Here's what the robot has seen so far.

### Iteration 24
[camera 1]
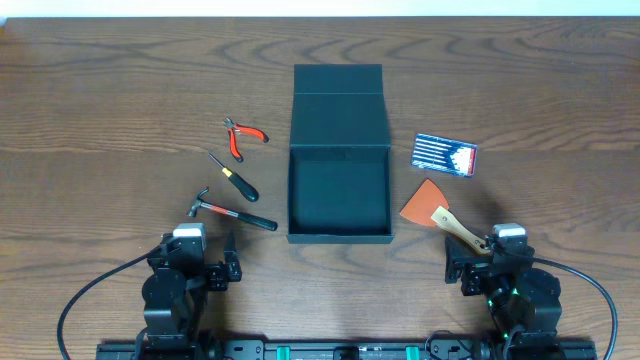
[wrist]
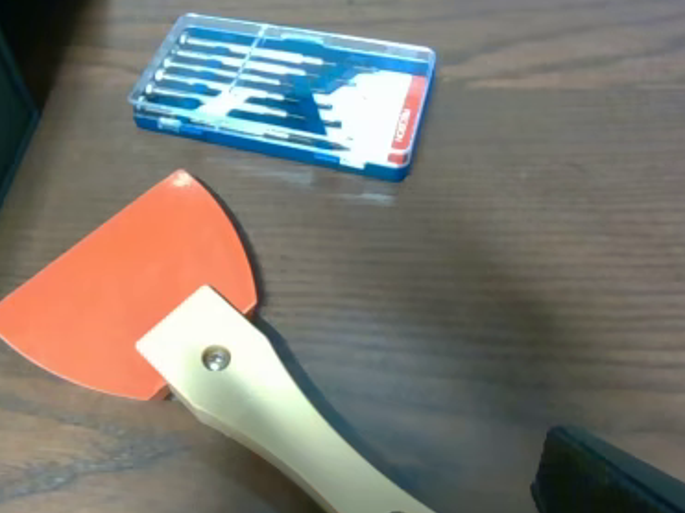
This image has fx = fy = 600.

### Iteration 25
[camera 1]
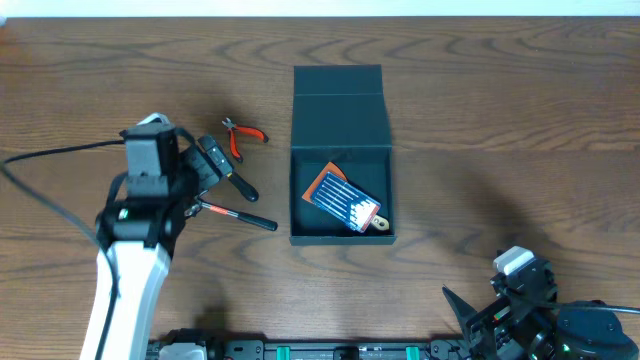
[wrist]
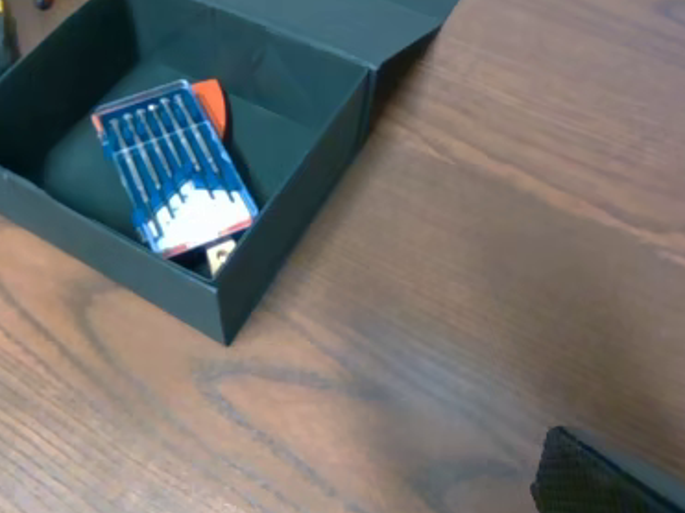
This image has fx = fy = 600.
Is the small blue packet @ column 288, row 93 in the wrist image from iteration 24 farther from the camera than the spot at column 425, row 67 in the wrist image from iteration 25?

Nope

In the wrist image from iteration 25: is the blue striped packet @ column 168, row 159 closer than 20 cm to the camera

Nope

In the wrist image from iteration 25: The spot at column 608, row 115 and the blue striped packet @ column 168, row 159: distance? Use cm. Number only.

33.4

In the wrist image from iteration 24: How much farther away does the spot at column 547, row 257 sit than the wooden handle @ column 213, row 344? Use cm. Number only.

4.5

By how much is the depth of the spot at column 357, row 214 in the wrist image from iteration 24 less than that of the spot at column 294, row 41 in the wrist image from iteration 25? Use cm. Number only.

13.4

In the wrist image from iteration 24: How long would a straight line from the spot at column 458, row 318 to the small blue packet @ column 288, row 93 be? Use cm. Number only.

12.7

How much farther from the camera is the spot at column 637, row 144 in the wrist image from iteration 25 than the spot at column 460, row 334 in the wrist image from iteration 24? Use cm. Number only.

25.6

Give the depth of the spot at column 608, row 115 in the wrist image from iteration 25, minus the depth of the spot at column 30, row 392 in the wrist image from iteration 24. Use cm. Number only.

29.2

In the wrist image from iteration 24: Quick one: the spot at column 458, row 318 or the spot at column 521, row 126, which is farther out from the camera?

spot at column 521, row 126

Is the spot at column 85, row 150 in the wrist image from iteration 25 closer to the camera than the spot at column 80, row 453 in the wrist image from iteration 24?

Nope

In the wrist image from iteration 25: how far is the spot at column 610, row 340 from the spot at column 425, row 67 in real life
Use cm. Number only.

24.9

